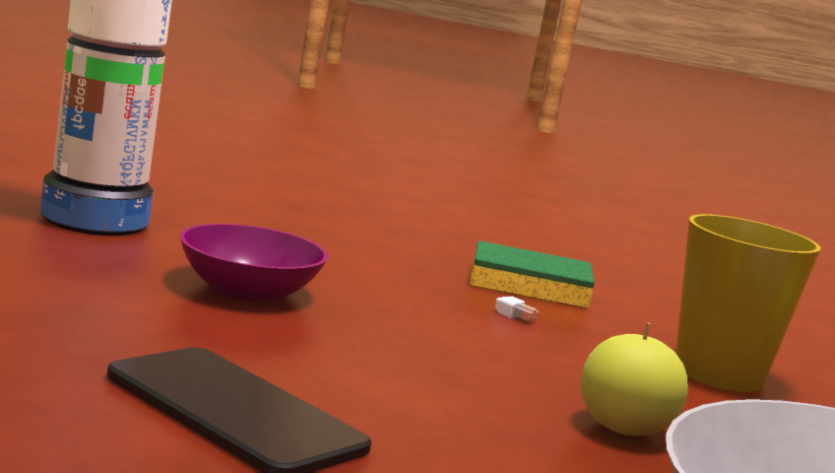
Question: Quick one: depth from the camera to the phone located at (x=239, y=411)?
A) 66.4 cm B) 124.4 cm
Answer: A

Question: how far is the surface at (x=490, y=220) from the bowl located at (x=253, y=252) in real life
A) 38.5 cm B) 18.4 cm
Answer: A

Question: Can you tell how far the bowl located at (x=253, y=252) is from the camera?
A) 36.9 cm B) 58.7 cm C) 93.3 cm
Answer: C

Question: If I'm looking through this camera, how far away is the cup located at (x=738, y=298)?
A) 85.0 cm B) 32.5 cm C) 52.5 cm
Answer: A

